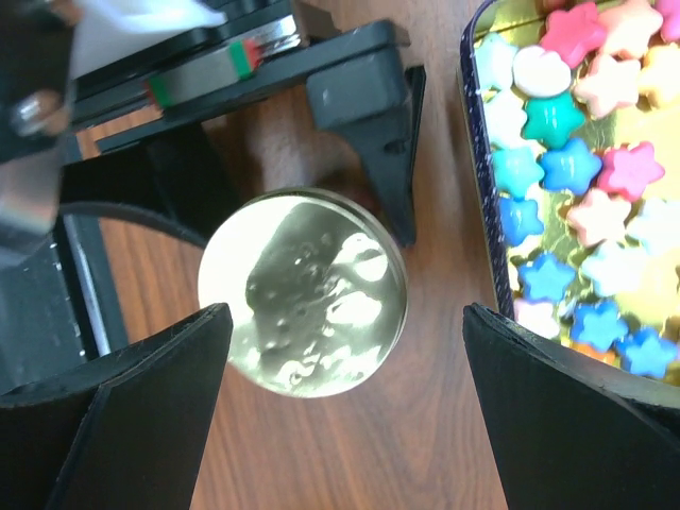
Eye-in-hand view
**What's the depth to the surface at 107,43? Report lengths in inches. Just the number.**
3.3

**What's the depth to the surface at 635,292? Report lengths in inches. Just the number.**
7.5

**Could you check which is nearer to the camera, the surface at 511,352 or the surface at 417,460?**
surface at 511,352

